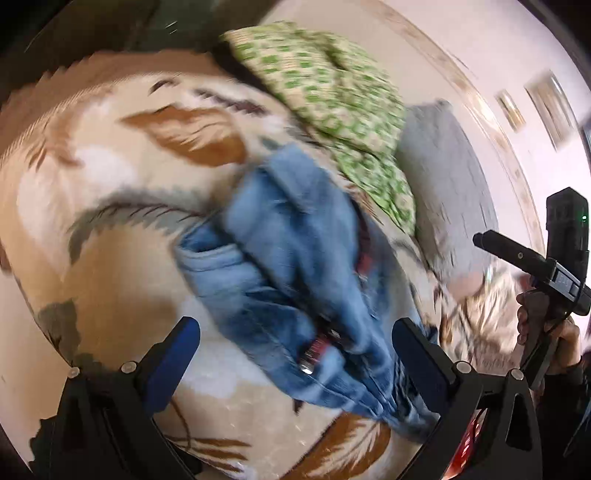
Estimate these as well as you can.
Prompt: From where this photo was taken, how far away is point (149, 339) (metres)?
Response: The camera is 0.120 m from point (149, 339).

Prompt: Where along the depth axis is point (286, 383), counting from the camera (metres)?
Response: It's 0.154 m away.

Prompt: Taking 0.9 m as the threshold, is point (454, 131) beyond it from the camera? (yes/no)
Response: no

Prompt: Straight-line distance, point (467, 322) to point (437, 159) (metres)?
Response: About 0.688 m apart.

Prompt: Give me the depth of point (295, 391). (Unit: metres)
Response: The depth is 0.156 m.

